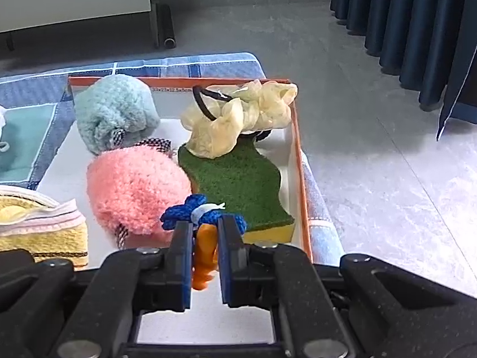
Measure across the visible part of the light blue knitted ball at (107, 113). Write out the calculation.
Actual size: about 7.0 cm
Endpoints: (77, 124), (152, 99)
Size in the image = sqrt((152 - 77)^2 + (124 - 99)^2) = 79 px
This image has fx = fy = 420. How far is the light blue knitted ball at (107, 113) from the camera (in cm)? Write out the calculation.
Depth = focal length * actual size / size in the image = 420 * 7.0 / 79 = 37.2 cm
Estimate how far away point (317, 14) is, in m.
1.675
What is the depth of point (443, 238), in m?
0.733
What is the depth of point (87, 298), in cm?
7.1
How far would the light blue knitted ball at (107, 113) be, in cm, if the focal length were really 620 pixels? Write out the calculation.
Depth = focal length * actual size / size in the image = 620 * 7.0 / 79 = 54.9 cm
